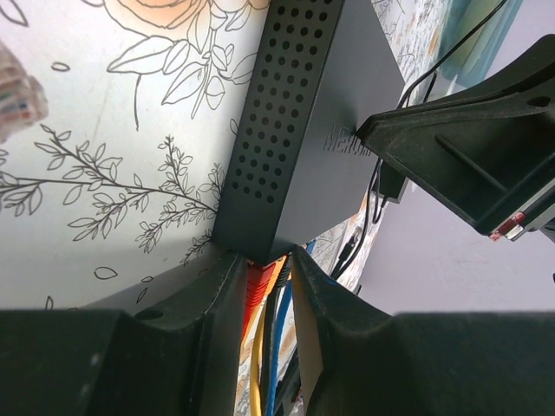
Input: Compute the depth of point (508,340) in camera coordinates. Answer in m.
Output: 0.032 m
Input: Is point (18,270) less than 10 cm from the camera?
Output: yes
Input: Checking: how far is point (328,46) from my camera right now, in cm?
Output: 10.4 cm
